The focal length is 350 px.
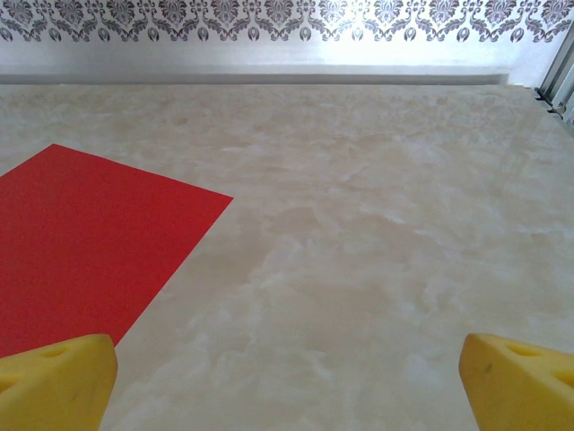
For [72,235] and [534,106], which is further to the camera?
[534,106]

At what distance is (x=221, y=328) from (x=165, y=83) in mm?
362

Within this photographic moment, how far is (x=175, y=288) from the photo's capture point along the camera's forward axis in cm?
21.5

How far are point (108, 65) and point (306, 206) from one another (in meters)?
0.34

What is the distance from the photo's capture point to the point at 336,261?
0.23 metres

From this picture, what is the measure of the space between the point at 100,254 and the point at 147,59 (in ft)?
0.98

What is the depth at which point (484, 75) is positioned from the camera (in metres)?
0.43

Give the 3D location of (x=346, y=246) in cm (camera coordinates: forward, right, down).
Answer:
(23.7, 4.0, 1.8)

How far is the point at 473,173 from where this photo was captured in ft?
0.95

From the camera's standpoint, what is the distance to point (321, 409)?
0.17m

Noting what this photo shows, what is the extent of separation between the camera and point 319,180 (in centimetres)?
28.6

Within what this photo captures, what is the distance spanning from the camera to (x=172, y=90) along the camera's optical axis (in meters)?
0.40

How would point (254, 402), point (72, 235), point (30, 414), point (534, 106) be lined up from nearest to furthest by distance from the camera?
point (30, 414) < point (254, 402) < point (72, 235) < point (534, 106)

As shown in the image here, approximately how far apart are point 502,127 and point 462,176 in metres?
0.10

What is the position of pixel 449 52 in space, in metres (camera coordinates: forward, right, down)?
(0.413, 0.192, -0.197)

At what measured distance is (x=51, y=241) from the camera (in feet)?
0.80

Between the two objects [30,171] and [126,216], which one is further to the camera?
[30,171]

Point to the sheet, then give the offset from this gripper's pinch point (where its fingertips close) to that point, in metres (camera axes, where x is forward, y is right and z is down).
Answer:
[82,250], offset (0.143, -0.139, -0.014)
